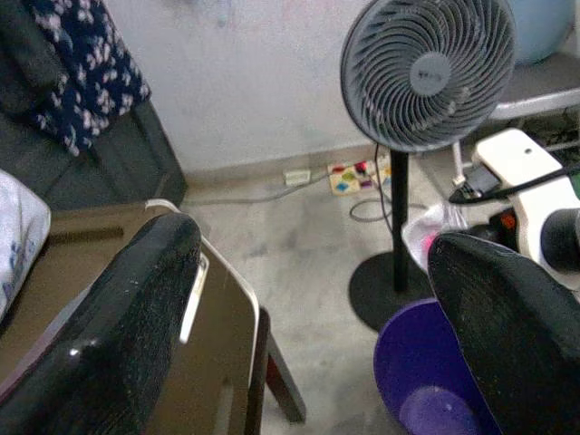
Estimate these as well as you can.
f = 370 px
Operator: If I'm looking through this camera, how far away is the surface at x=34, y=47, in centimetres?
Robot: 69.7 centimetres or so.
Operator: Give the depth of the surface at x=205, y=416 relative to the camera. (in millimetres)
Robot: Roughly 345 millimetres.
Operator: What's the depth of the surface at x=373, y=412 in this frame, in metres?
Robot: The surface at x=373, y=412 sits about 0.843 metres away.
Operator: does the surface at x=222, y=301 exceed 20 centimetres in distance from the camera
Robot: yes
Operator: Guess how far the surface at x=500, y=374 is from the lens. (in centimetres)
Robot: I'd say 7.2 centimetres.
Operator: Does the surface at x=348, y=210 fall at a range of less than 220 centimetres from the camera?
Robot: yes
